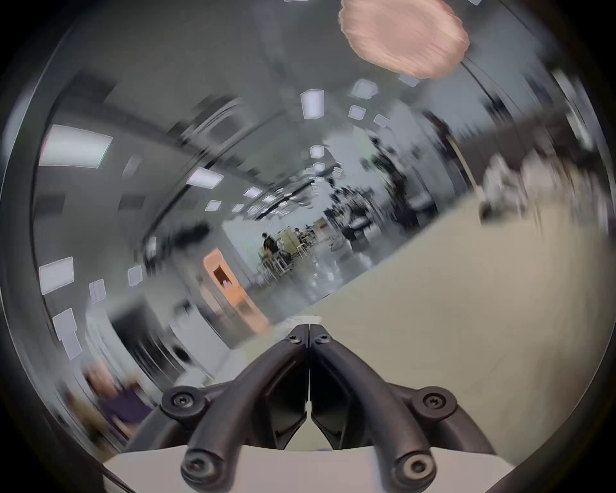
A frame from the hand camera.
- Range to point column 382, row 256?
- about 2.311 m
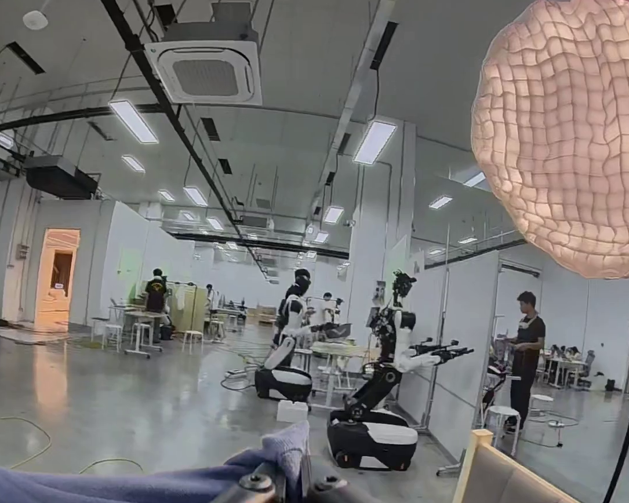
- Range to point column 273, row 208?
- about 7.973 m
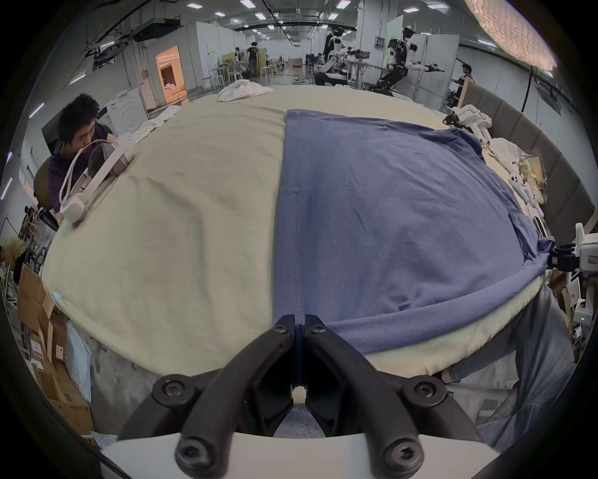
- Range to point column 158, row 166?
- about 0.258 m
